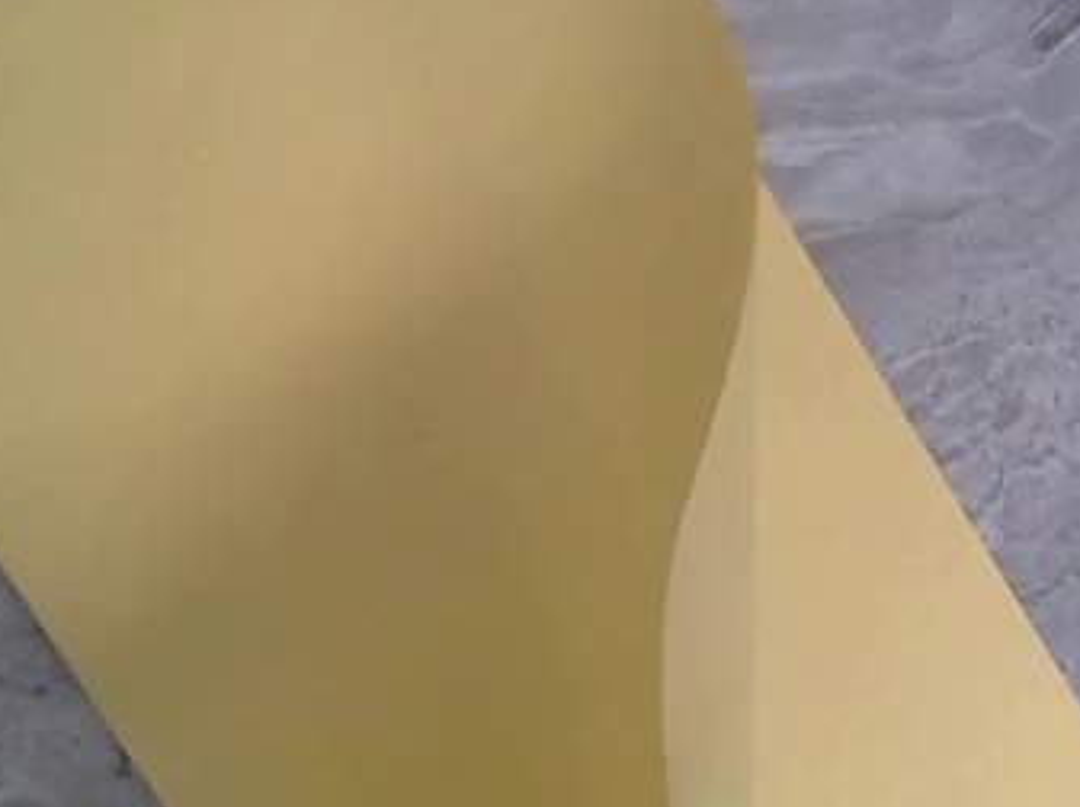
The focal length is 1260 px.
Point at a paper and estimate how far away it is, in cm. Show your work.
Location: (235, 116)
Edge pixels: (8, 569), (735, 65)
Span in pixels = √((735 − 8)² + (569 − 65)²) = 885 px
Physical span ≈ 10.0 cm
Depth = focal length × physical span ÷ span in pixels = 1260 × 10.0 ÷ 885 = 14.2 cm
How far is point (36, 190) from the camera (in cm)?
12.5
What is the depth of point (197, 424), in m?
0.128
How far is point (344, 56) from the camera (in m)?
0.138
